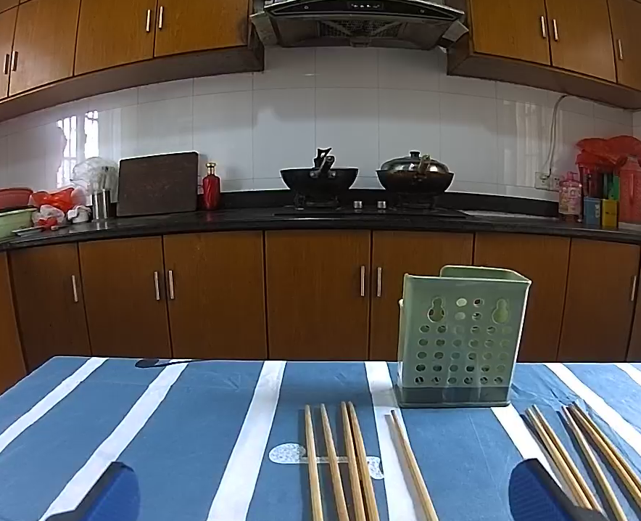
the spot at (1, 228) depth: 6.1 ft
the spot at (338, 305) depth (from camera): 5.3 ft
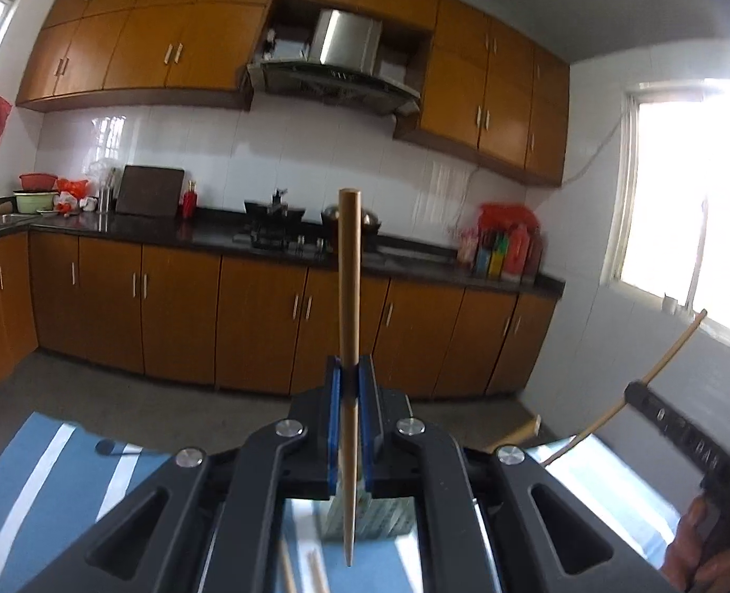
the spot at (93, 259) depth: 3.6 ft
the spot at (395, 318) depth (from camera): 5.1 ft
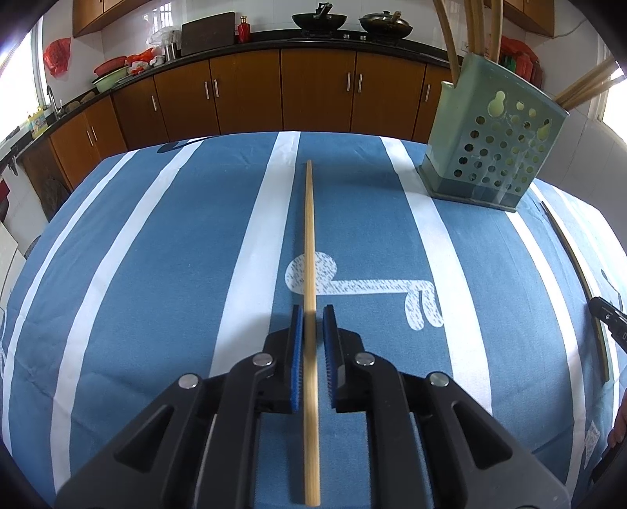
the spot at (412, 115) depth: 3.7 ft
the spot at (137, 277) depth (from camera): 0.5 ft
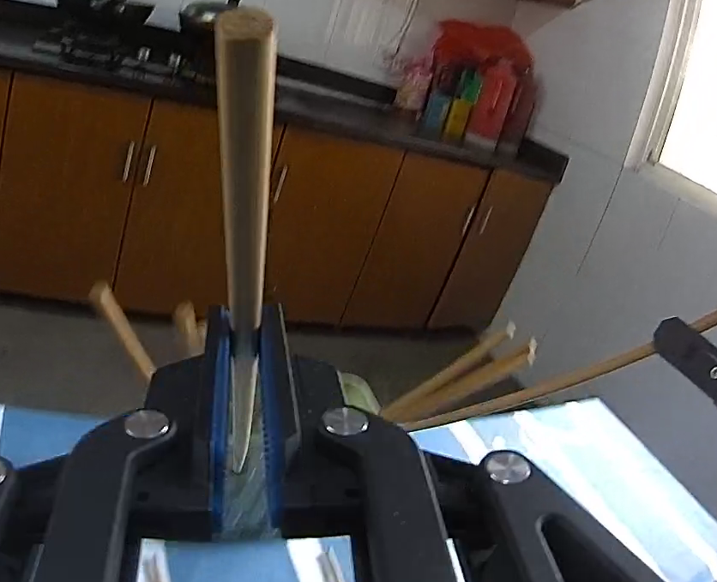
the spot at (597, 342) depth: 6.0 ft
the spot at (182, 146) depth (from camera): 4.3 ft
